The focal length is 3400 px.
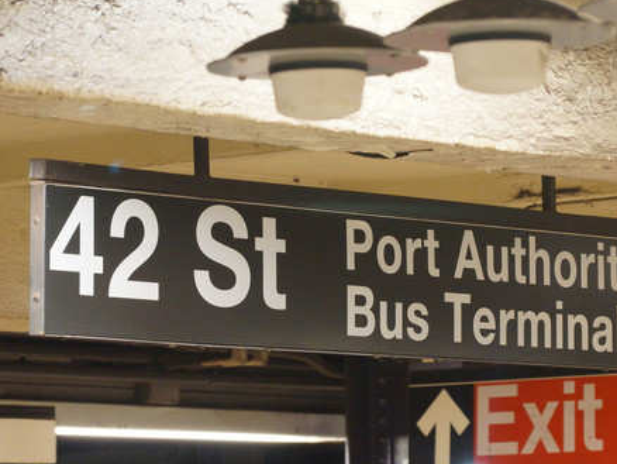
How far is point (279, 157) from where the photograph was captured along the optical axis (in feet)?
37.9

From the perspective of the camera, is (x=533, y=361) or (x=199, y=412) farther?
(x=199, y=412)

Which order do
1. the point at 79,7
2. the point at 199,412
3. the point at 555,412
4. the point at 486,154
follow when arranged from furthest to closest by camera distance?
the point at 199,412 → the point at 555,412 → the point at 486,154 → the point at 79,7

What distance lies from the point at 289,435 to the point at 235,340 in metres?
14.4

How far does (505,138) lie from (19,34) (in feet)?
5.28

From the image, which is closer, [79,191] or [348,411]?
[79,191]

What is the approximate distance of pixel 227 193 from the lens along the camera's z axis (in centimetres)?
751

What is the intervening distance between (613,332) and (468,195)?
13.9 feet

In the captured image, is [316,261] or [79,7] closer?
[79,7]

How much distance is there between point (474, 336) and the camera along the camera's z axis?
817 centimetres

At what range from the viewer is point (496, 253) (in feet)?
27.1

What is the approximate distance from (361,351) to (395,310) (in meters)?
0.18

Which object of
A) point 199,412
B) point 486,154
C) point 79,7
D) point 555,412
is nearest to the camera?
point 79,7

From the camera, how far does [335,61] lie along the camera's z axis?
5.26 m

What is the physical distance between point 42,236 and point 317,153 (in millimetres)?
4589

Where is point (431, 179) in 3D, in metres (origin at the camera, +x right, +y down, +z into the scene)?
(0.46, -0.20, 12.79)

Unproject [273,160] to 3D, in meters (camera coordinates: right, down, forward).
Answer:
(-0.12, -0.25, 11.72)

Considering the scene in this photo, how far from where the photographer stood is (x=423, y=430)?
17160 millimetres

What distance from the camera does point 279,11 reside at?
705 centimetres

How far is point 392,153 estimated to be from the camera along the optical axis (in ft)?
25.0

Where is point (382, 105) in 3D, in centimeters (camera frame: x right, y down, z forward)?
(16, -27, 726)

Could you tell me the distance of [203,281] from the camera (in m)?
7.41

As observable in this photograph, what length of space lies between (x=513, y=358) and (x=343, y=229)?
718 millimetres
